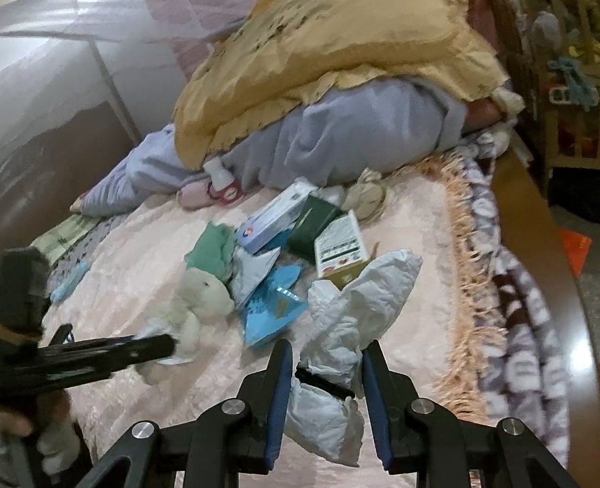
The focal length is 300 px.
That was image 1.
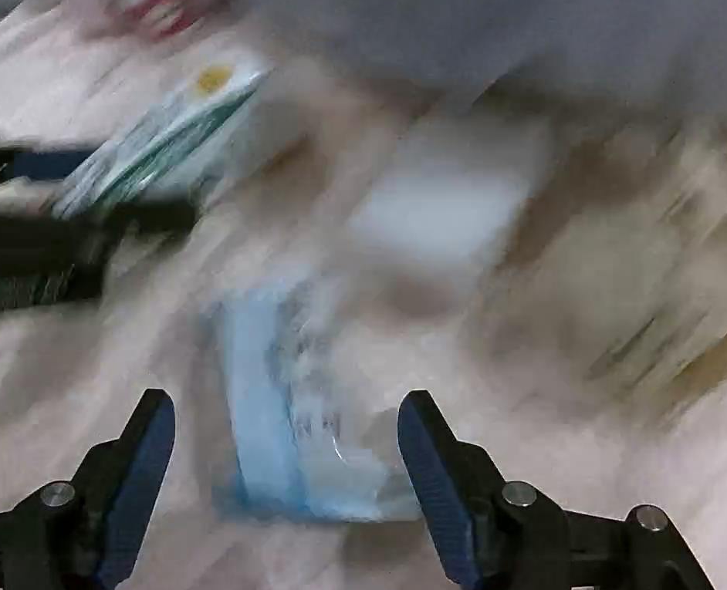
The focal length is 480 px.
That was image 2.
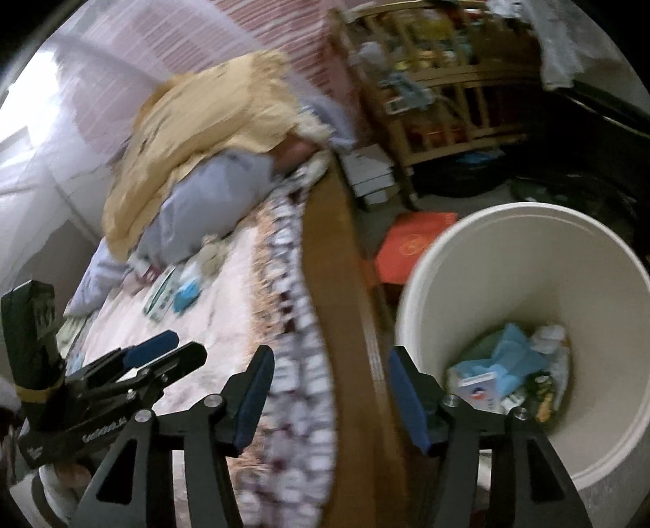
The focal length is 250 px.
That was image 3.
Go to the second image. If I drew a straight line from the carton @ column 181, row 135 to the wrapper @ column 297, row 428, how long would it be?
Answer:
About 116mm.
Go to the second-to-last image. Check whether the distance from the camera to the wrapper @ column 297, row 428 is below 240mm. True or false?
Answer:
true
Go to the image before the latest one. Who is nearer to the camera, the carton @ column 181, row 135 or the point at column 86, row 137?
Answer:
Going with the carton @ column 181, row 135.
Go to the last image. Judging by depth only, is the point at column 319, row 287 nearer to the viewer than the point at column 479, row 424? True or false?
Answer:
false
